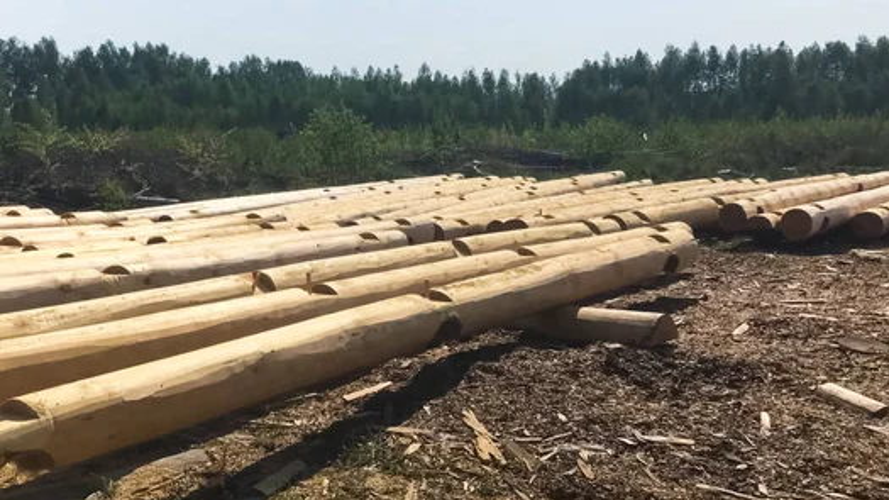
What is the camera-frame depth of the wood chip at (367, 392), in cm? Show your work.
Edges: (342, 399), (392, 382)
Real span across the view ≈ 35.2 cm
Span in pixels = √((392 − 342)² + (399 − 382)²) = 53 px
Focal length ≈ 940 px
Depth = focal length × real span / span in pixels = 940 × 35.2 / 53 = 624.3 cm
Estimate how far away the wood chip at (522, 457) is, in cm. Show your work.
Edges: (505, 439), (537, 469)
Real span across the view ≈ 24.4 cm
Span in pixels = √((537 − 505)² + (469 − 439)²) = 44 px
Depth = focal length × real span / span in pixels = 940 × 24.4 / 44 = 521.3 cm
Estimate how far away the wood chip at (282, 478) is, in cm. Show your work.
Edges: (258, 493), (304, 462)
Real span across the view ≈ 28.6 cm
Span in pixels = √((304 − 258)² + (493 − 462)²) = 55 px
Depth = focal length × real span / span in pixels = 940 × 28.6 / 55 = 488.8 cm
